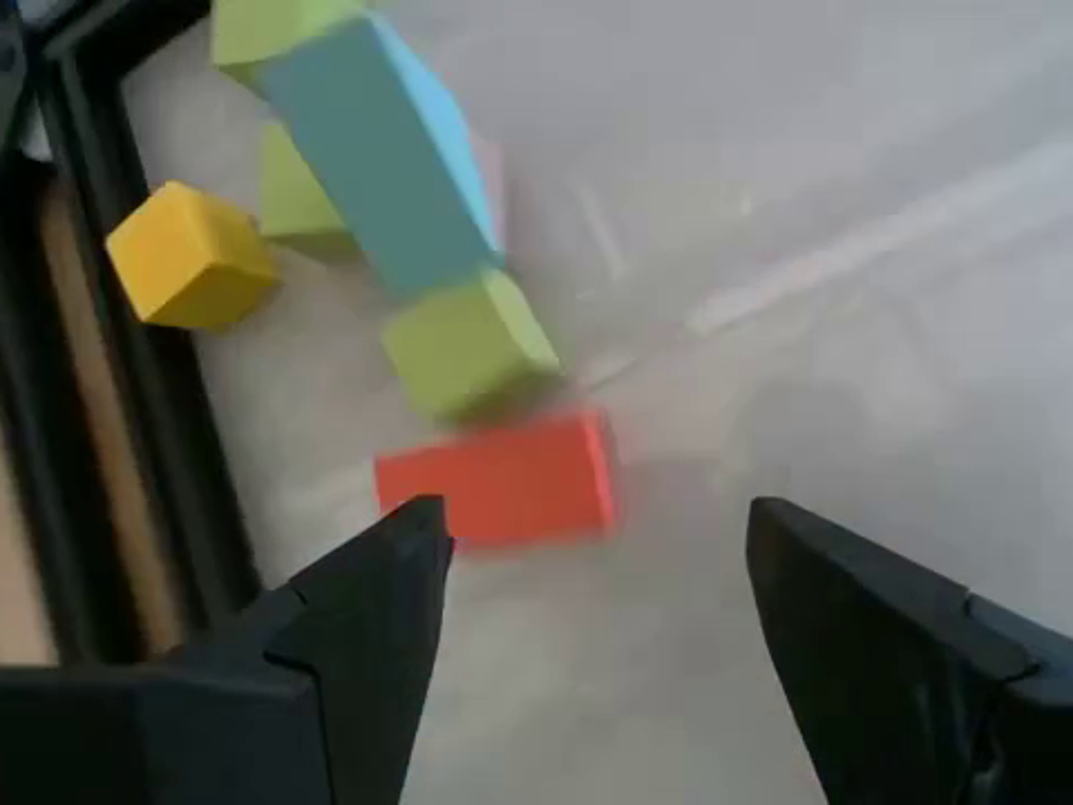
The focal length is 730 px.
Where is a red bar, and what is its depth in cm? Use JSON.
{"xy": [517, 477], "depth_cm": 18.2}
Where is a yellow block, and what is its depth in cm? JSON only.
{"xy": [188, 256], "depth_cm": 20.1}
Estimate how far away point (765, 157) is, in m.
0.18
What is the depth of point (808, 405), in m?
0.17
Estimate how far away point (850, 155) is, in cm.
17.1
